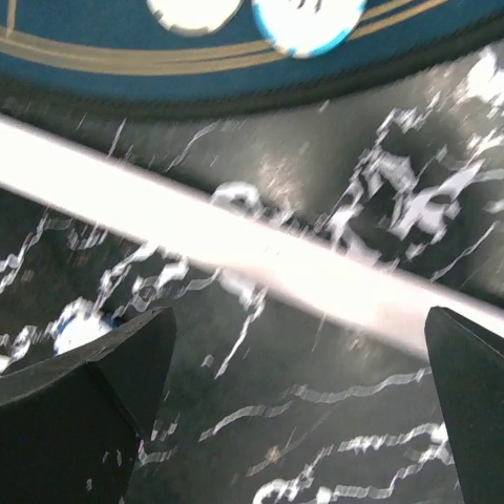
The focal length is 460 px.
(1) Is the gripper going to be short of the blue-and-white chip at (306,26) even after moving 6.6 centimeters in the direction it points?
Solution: yes
